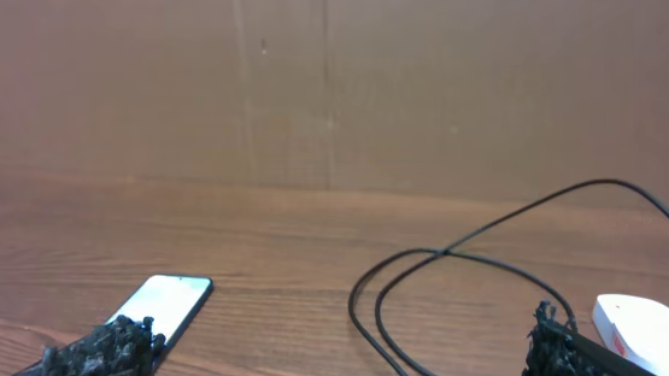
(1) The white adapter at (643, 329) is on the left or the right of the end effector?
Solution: right
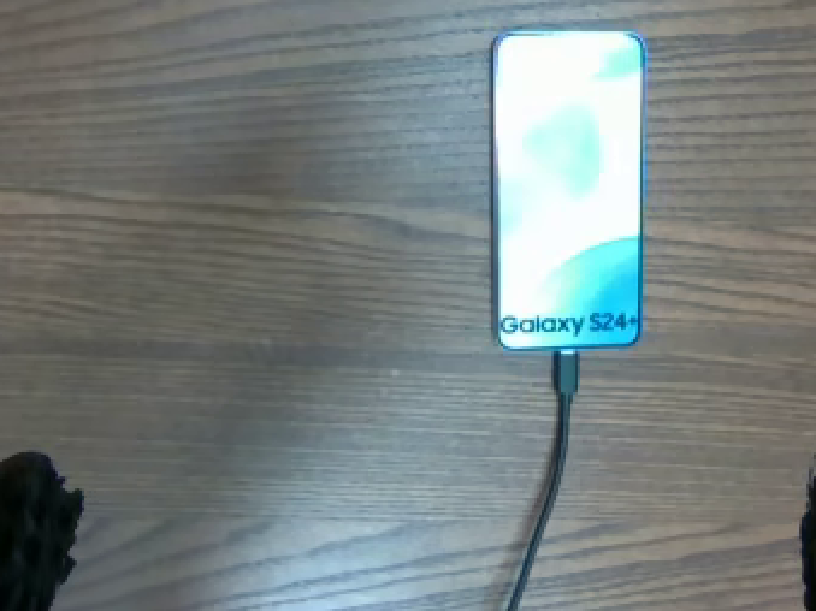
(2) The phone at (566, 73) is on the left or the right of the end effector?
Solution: right
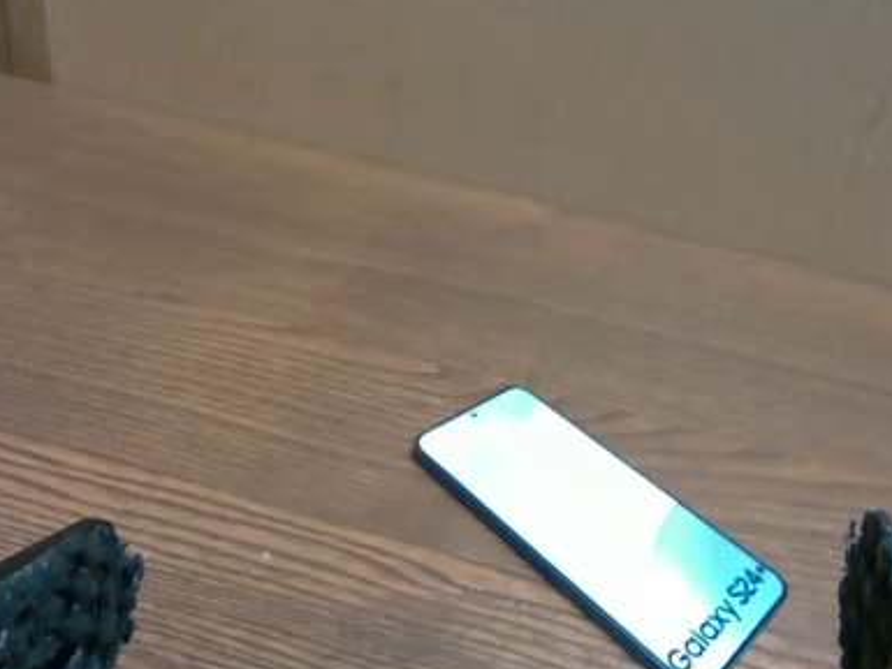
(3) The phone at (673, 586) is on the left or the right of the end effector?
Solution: right
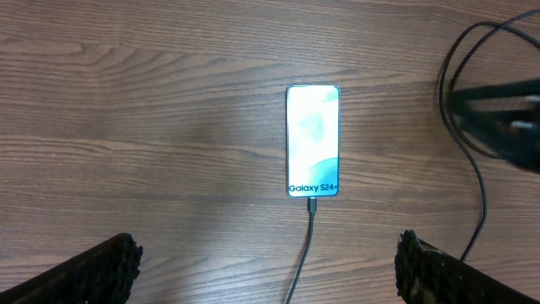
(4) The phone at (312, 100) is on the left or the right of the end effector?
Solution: right
